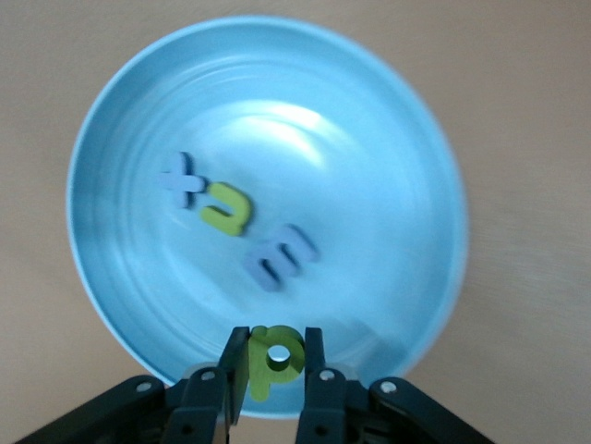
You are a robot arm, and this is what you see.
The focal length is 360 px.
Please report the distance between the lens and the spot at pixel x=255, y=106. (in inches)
The spot at pixel x=255, y=106 sits about 7.0 inches away.
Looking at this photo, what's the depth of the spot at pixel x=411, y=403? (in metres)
Roughly 0.102 metres from the viewpoint.
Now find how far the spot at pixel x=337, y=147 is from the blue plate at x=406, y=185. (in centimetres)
Just about 3.8 centimetres.
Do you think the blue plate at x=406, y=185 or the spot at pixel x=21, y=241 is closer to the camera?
Should be the blue plate at x=406, y=185.
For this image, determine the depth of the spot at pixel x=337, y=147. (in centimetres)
17.6 centimetres or so.
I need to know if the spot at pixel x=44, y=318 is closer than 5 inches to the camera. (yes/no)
No.
